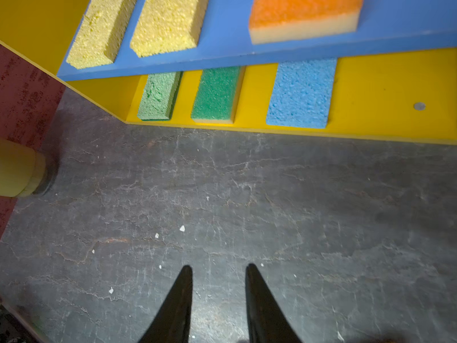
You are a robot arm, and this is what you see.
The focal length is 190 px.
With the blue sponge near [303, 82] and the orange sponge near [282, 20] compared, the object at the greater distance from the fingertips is the blue sponge.
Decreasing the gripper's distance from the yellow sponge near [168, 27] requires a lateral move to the left.
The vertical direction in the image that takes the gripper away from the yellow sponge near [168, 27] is down.
